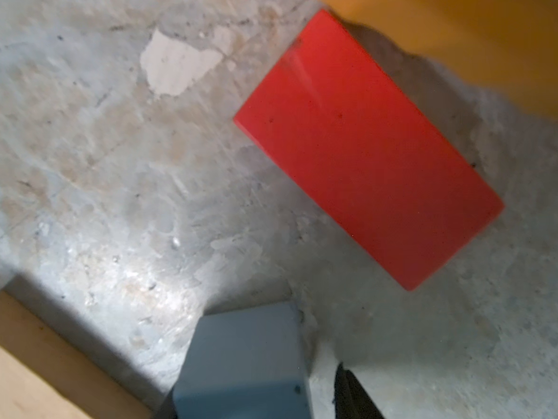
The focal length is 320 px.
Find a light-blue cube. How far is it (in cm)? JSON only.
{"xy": [240, 392], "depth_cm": 7.2}
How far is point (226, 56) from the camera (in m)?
0.082
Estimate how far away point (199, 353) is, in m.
0.082
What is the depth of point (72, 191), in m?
0.092
